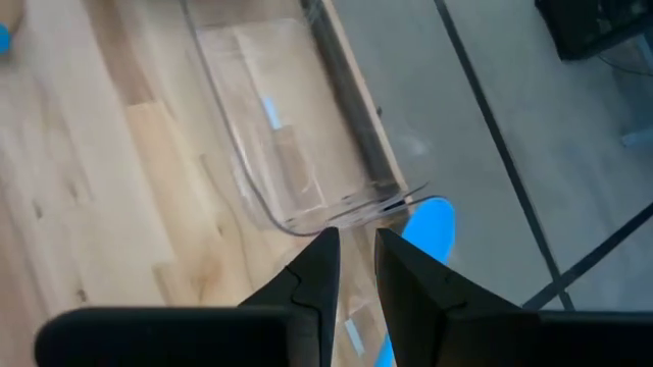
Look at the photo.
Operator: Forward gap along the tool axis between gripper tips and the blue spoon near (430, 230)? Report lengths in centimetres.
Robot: about 16.8 cm
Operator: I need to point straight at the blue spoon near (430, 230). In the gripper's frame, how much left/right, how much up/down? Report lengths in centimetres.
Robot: 8.1 cm to the right, 8.7 cm down
